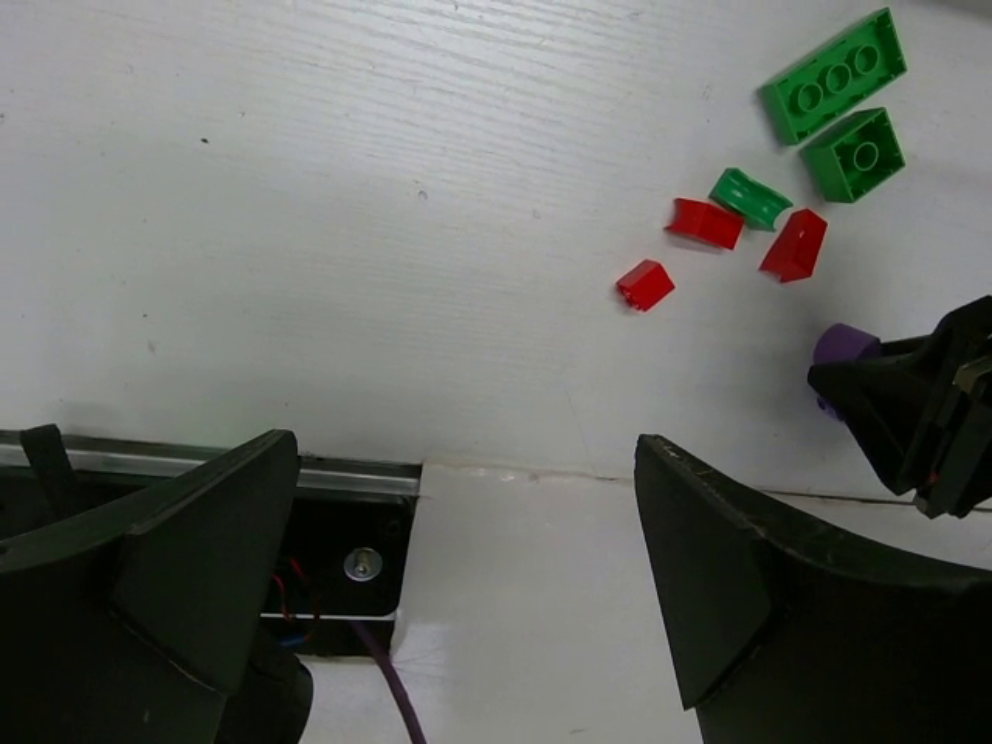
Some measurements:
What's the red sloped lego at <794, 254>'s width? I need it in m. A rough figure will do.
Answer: Around 0.02 m.
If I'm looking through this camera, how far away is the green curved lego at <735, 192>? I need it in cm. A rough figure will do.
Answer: Around 29 cm.
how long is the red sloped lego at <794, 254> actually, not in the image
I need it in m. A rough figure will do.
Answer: Around 0.04 m.
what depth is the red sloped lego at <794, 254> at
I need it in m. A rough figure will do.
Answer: Around 0.30 m.
